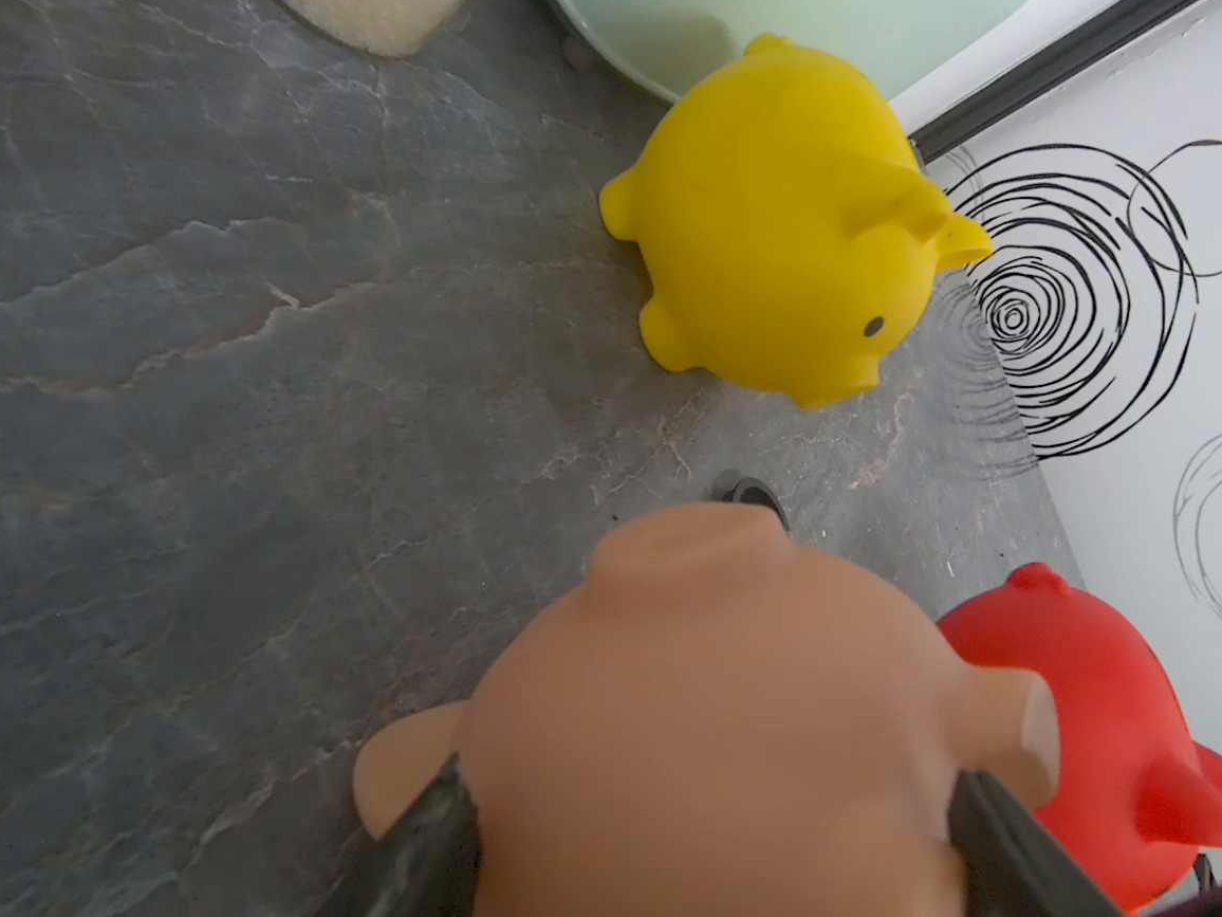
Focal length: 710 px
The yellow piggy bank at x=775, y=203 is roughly 10.7 cm across.
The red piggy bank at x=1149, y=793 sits 24.0 cm from the camera.
